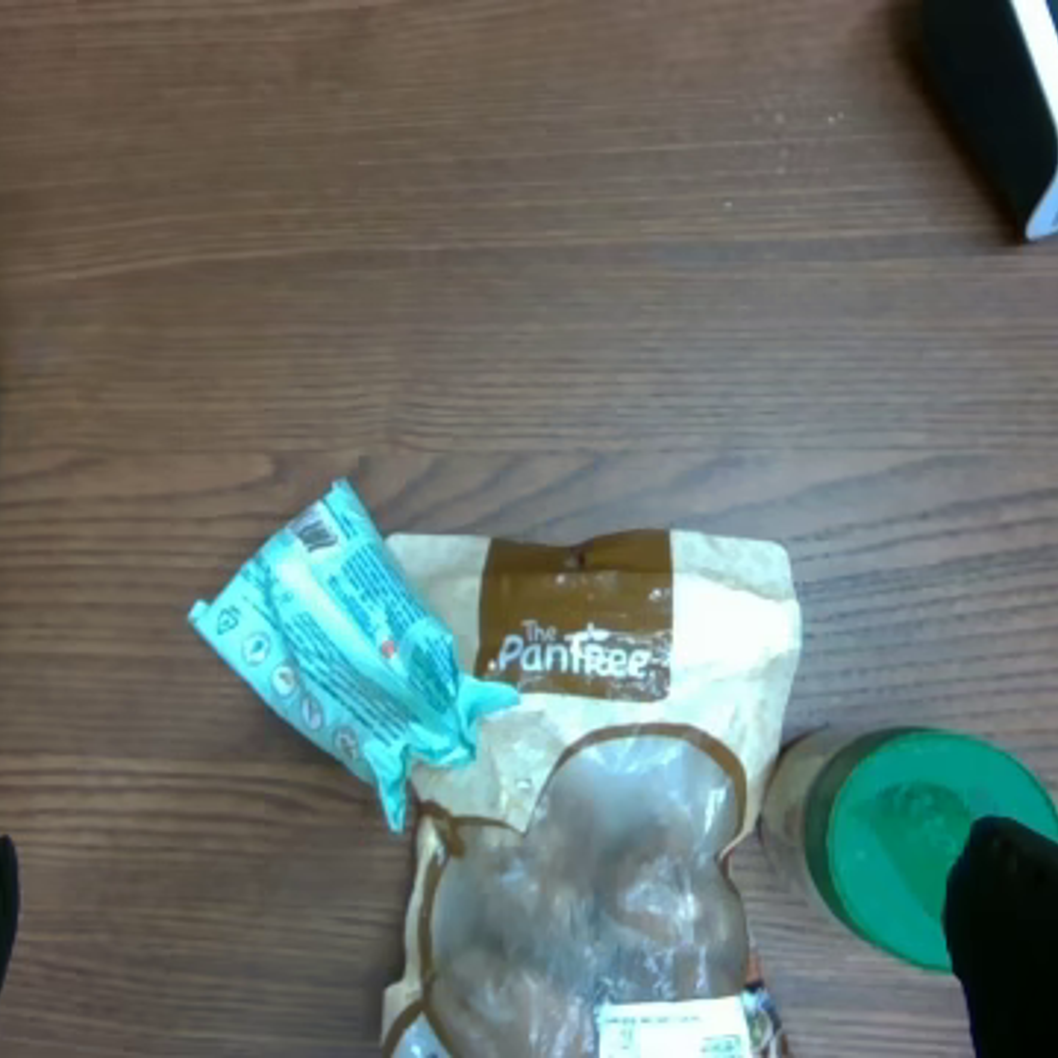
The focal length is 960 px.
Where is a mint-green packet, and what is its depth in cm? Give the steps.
Position in the image: (318, 627)
Edges: (291, 722), (421, 607)
Apparent size = sqrt((421 - 291)**2 + (722 - 607)**2) = 174 px
Physical size ~ 6.0 cm
Distance from the camera = focal length * physical size / apparent size = 960 * 6.0 / 174 = 33.1 cm
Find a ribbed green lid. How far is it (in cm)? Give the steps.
Position in the image: (912, 780)
Edges: (841, 918), (995, 749)
Apparent size = sqrt((995 - 841)**2 + (918 - 749)**2) = 229 px
Physical size ~ 6.4 cm
Distance from the camera = focal length * physical size / apparent size = 960 * 6.4 / 229 = 26.8 cm
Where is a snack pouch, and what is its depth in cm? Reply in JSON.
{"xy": [580, 950], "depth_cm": 30.9}
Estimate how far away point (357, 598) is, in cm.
33.5
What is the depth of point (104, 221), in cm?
41.9
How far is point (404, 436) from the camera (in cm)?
38.7
